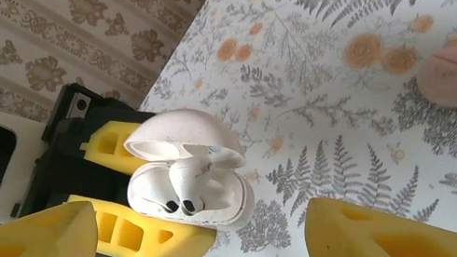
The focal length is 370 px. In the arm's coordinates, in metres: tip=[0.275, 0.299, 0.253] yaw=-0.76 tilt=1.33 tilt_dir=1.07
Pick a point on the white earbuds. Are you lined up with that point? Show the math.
White earbuds: at (175, 185)
Where the gripper would land, going straight down: below the picture
Error right in the picture ≈ -0.028 m
Error up in the picture ≈ 0.025 m
Picture right, in the arm's axes = (cos(yaw), sin(yaw)) = (cos(-0.76), sin(-0.76)) = (0.725, -0.689)
Picture up, in the arm's axes = (-sin(yaw), cos(yaw)) = (0.689, 0.725)
Move = error right × picture right + error up × picture up = -0.028 × (0.725, -0.689) + 0.025 × (0.689, 0.725) = (-0.003, 0.037) m
New position = tip + move = (0.275, 0.299) + (-0.003, 0.037) = (0.272, 0.336) m
Distance to move = √((-0.003)² + 0.037²) = 0.037 m
Lined up (within 0.02 m)? 0.037 ≥ 0.02, so no
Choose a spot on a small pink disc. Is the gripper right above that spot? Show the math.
Small pink disc: at (455, 75)
Where the gripper would land, going straight down: below the picture
Error right in the picture ≈ 0.065 m
Error up in the picture ≈ 0.148 m
Picture right, in the arm's axes = (cos(yaw), sin(yaw)) = (cos(-0.76), sin(-0.76)) = (0.725, -0.689)
Picture up, in the arm's axes = (-sin(yaw), cos(yaw)) = (0.689, 0.725)
Move = error right × picture right + error up × picture up = 0.065 × (0.725, -0.689) + 0.148 × (0.689, 0.725) = (0.149, 0.063) m
New position = tip + move = (0.275, 0.299) + (0.149, 0.063) = (0.424, 0.362) m
Distance to move = √(0.149² + 0.063²) = 0.162 m
Lined up (within 0.02 m)? 0.162 ≥ 0.02, so no
